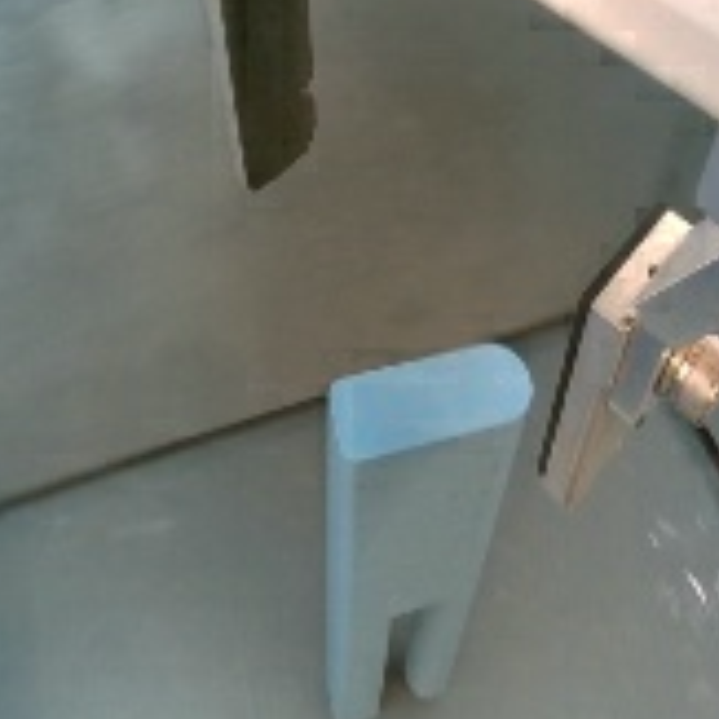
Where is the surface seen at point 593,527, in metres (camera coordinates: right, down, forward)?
(0.114, 0.061, 0.328)

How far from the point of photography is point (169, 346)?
329mm

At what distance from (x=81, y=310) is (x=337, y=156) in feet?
0.43

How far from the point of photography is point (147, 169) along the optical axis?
0.32 m

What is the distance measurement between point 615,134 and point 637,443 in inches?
5.05

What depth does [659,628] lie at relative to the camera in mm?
303

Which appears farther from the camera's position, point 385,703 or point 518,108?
point 518,108

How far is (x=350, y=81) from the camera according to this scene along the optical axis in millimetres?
339

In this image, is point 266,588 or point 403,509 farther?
point 266,588

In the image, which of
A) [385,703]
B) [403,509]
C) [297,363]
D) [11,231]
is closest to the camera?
[403,509]

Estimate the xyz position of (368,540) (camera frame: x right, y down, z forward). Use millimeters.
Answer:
(3, 37, 188)

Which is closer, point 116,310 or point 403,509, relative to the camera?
point 403,509

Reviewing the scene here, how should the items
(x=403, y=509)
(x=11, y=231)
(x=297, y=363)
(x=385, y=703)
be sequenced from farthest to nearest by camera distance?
(x=297, y=363) → (x=11, y=231) → (x=385, y=703) → (x=403, y=509)

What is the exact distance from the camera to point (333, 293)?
13.67 inches

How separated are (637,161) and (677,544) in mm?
162

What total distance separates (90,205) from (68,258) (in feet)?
0.07

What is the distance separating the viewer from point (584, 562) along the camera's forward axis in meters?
0.32

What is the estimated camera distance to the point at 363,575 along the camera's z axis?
7.87 inches

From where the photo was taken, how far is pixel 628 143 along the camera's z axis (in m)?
0.38

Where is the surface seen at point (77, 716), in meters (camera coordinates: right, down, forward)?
(-0.115, 0.110, 0.276)

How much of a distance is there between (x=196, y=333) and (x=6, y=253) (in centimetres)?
8.5

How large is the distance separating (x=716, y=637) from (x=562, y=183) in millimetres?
189

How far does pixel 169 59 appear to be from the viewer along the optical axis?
0.32 metres
